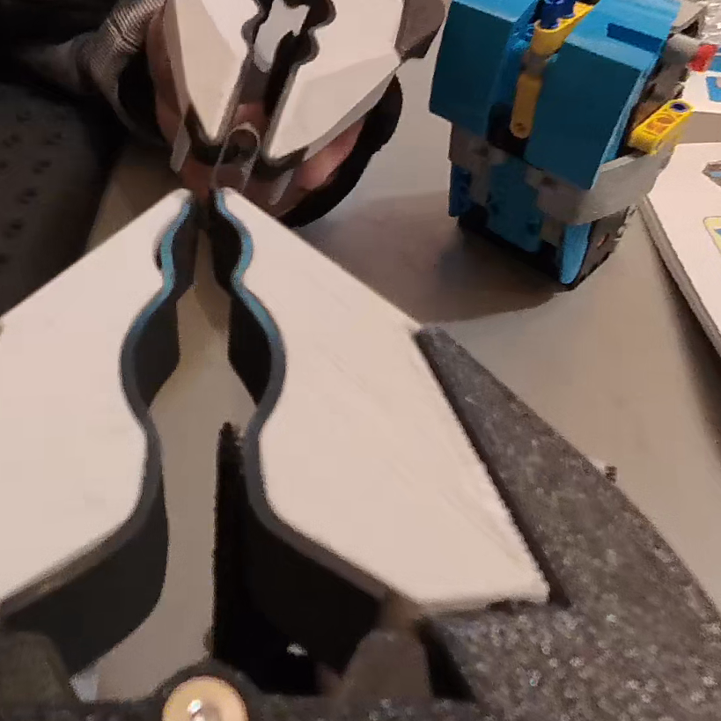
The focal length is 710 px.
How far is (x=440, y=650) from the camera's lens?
0.218 ft

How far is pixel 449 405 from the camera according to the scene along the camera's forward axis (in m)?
0.089

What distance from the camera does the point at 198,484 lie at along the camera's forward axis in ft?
0.827

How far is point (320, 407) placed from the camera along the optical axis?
0.282 feet

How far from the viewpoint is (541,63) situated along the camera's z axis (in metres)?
0.224

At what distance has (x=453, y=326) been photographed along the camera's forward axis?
11.57 inches

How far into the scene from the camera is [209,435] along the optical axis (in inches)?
10.34

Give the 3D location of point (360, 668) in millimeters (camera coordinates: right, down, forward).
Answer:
(-1, 25, 63)

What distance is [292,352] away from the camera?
0.093 metres

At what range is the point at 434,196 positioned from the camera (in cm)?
33.4

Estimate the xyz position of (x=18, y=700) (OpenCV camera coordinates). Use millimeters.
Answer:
(-27, 27, 55)
